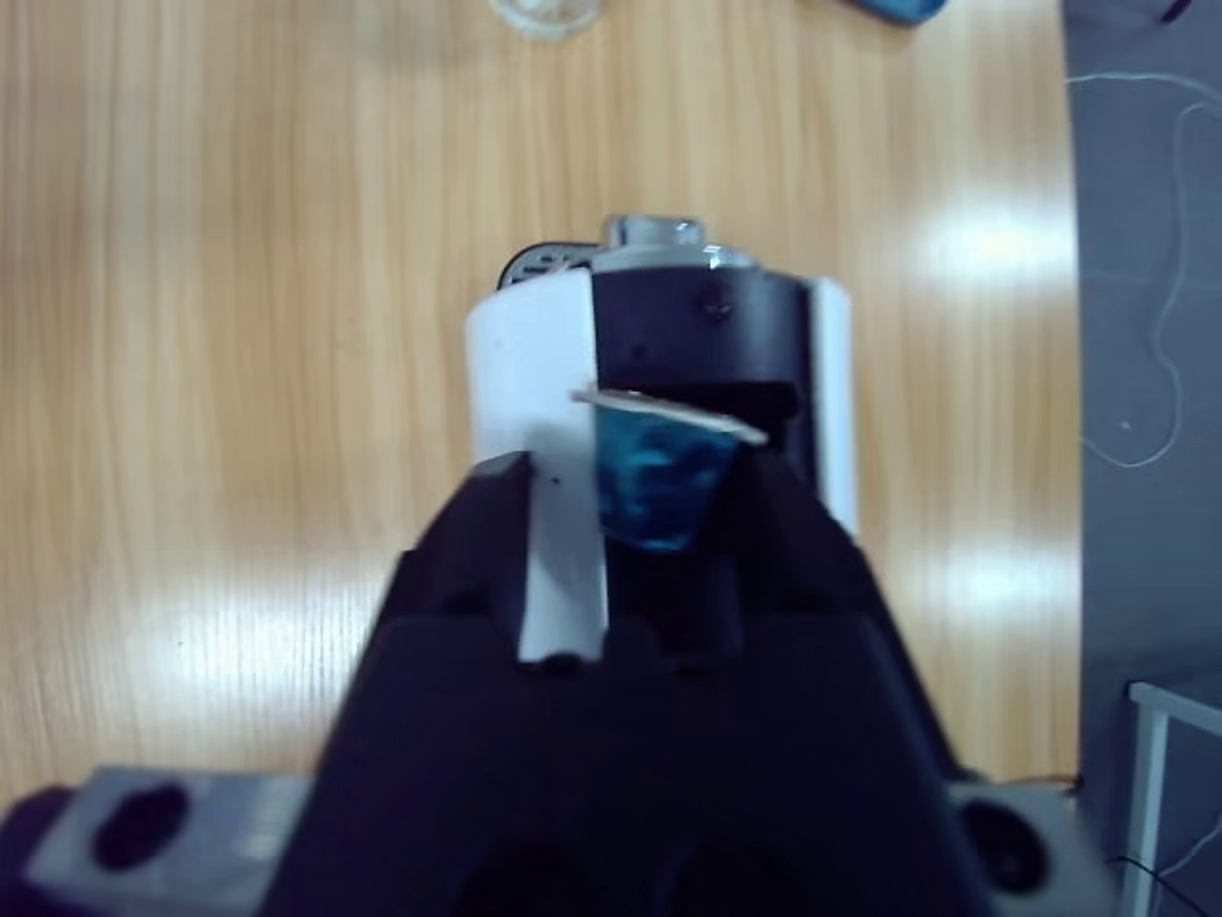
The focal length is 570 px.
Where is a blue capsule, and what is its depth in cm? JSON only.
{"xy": [653, 478], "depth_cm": 11.3}
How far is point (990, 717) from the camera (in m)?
0.399
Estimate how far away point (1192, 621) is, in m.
1.457
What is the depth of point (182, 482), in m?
0.285
